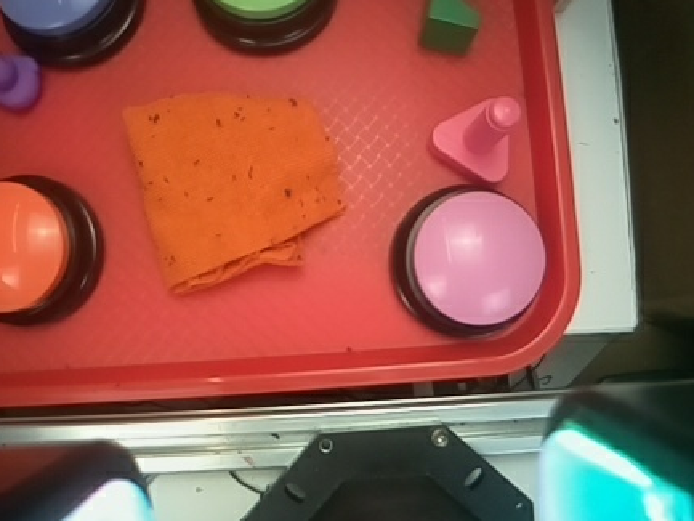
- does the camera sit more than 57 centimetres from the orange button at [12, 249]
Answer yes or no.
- No
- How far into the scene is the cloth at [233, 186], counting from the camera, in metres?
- 0.297 metres
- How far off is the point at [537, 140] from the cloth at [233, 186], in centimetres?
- 17.5 centimetres
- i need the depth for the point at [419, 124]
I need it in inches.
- 12.2 inches
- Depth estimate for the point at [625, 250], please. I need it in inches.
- 12.4 inches
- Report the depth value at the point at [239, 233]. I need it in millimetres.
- 293 millimetres
